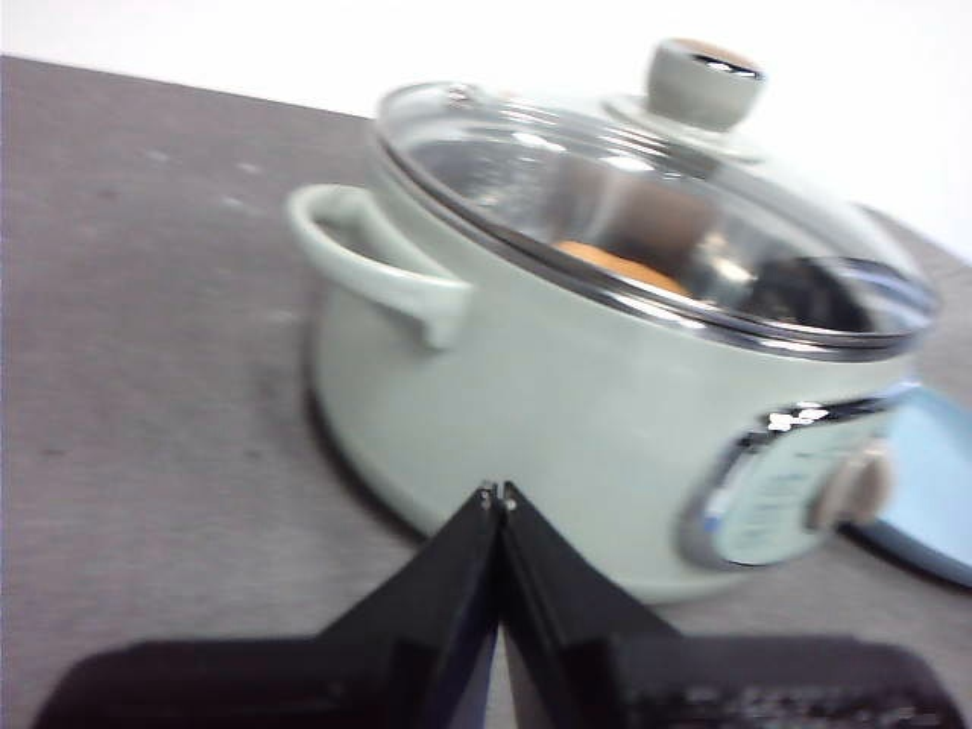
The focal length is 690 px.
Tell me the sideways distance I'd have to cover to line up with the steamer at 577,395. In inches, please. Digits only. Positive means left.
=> -1.0
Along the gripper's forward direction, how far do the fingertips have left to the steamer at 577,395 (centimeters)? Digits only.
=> 8.3
